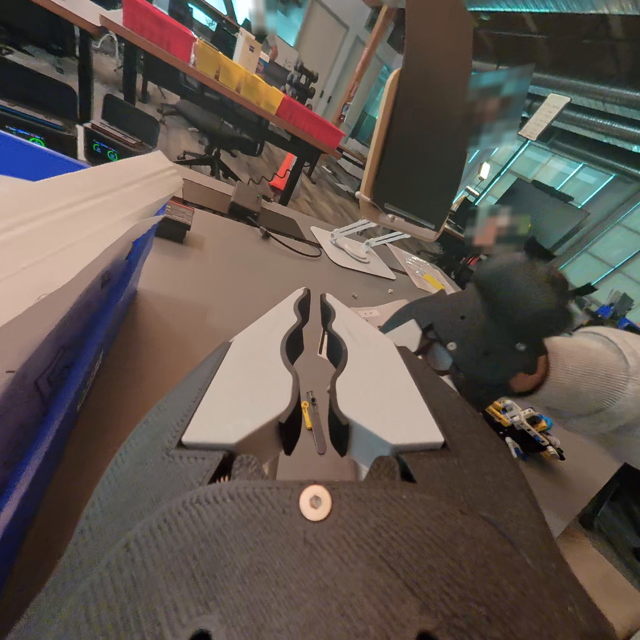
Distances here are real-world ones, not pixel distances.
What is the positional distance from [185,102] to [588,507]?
12.248 ft

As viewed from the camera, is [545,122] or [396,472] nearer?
[396,472]

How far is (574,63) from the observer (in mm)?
3919

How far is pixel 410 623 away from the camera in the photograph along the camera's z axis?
0.04m

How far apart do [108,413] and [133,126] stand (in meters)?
0.45

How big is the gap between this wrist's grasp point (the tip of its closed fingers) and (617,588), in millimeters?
552

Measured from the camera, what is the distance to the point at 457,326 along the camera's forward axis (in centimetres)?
20.2

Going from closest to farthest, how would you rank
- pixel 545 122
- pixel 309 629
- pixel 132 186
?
pixel 309 629 → pixel 132 186 → pixel 545 122

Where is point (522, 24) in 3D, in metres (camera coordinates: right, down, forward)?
(2.916, -4.253, 3.860)

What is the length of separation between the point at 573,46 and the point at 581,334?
19.680 ft

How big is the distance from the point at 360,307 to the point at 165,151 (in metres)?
2.74

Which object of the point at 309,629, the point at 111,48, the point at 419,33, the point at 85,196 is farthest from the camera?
the point at 111,48

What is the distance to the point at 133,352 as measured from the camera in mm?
233

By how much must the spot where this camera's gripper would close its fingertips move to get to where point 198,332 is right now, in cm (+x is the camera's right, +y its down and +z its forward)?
(-12.7, 2.8, 12.8)

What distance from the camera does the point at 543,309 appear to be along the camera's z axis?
0.11 meters

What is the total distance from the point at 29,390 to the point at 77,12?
1726 millimetres

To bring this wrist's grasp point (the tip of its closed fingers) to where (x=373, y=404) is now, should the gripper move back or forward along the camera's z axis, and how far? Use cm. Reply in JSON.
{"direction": "back", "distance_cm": 7.9}

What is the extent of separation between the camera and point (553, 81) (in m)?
4.21

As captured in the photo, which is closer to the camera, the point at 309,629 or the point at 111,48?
the point at 309,629

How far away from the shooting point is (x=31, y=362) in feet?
0.34

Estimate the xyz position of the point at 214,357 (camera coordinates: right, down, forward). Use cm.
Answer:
(-3.5, 1.3, 9.0)

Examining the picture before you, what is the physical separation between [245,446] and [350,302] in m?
0.45

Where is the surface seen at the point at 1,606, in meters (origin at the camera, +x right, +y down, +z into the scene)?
(-0.143, 0.129, 0.121)

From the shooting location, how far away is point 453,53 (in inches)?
20.79

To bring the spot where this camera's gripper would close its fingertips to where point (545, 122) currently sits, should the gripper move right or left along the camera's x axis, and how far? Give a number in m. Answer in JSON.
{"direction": "right", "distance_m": 1.931}

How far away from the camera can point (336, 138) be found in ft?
5.45

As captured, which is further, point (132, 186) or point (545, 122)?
point (545, 122)
